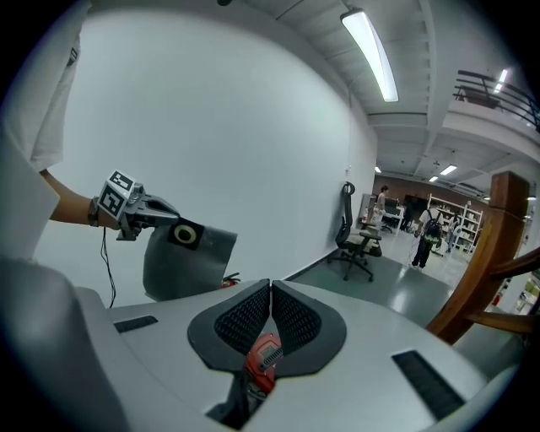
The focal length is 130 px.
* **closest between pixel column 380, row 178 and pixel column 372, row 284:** Pixel column 372, row 284
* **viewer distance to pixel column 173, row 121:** 0.4 m
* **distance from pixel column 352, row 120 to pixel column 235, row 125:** 1.7 m
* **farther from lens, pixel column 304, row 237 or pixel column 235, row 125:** Pixel column 304, row 237
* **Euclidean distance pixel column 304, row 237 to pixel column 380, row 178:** 7.3 m
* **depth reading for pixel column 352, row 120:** 1.3 m
